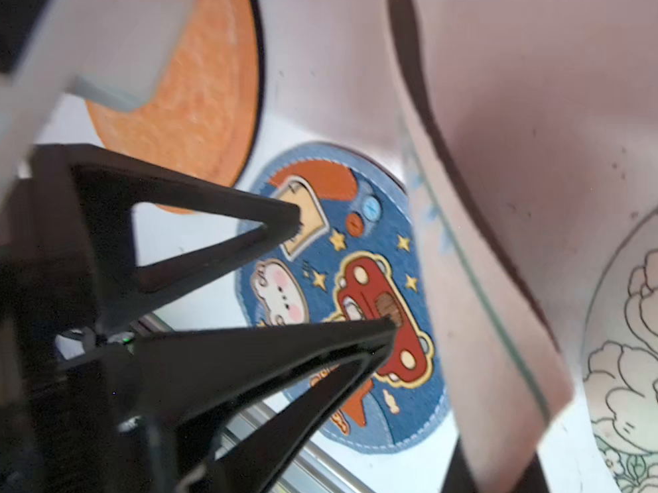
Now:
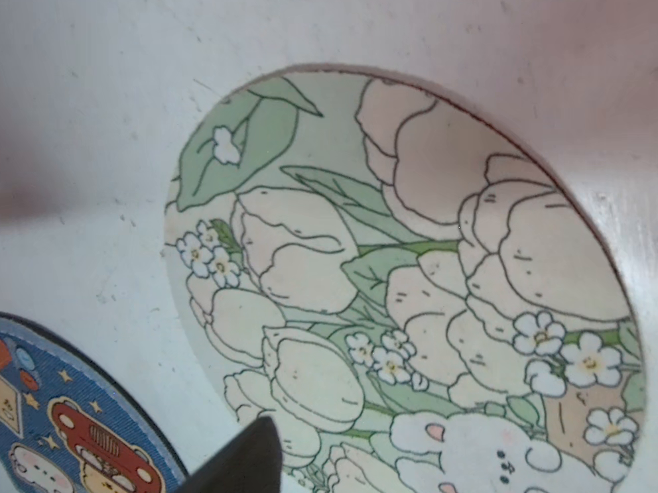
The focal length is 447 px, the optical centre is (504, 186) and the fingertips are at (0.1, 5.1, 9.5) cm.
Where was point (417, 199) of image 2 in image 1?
out of view
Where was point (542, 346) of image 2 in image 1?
out of view
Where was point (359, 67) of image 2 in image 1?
out of view
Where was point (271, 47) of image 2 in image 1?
out of view
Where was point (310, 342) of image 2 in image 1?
out of view
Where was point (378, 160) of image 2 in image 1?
out of view
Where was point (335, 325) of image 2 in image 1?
out of view
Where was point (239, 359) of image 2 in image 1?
[645, 338]
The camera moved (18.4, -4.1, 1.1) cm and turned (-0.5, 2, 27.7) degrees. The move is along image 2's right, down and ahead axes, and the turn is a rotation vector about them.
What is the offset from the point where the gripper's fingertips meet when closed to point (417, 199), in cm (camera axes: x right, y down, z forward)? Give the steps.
In image 1: out of view, so can't triangulate
Depth by eye ≈ 13.2 cm
Right of the camera = (x - centre x) * depth / focal length = (417 - 504) * 13.2 / 447 = -2.6 cm
Down from the camera = (y - centre y) * depth / focal length = (199 - 186) * 13.2 / 447 = 0.4 cm
From the fingertips = (right, down, depth) - fingertips = (-2.6, 0.4, 13.2) - (0.1, 5.1, 9.5) = (-2.7, -4.7, 3.7) cm
Between the fingers? no
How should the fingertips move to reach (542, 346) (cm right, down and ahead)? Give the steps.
In image 1: out of view, so can't triangulate
Depth by eye ≈ 13.6 cm
Right of the camera ≈ 1.2 cm
Down from the camera ≈ 4.6 cm
From the fingertips = (right, down, depth) - fingertips = (1.2, 4.6, 13.6) - (0.1, 5.1, 9.5) = (1.1, -0.5, 4.1) cm
Between the fingers? no
